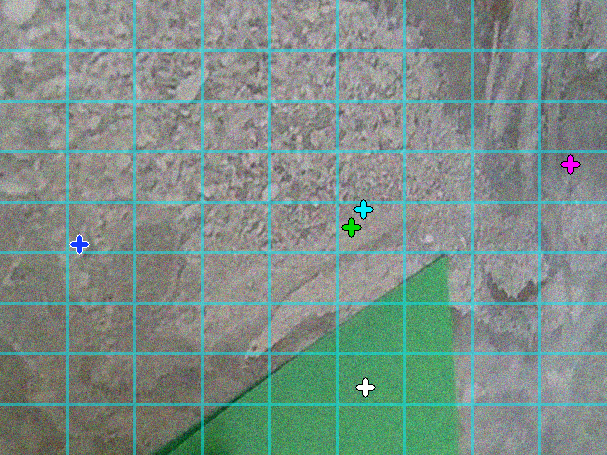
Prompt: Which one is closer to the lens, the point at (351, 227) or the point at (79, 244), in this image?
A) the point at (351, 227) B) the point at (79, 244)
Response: B

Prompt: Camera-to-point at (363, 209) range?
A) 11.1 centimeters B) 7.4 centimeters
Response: A

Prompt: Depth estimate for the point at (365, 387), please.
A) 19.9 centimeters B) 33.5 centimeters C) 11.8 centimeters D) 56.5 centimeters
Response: C

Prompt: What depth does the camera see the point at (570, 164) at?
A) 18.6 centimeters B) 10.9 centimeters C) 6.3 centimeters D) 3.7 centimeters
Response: A

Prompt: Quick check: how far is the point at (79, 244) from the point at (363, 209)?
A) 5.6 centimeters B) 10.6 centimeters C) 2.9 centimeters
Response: A

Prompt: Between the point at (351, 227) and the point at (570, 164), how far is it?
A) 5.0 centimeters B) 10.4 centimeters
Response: B

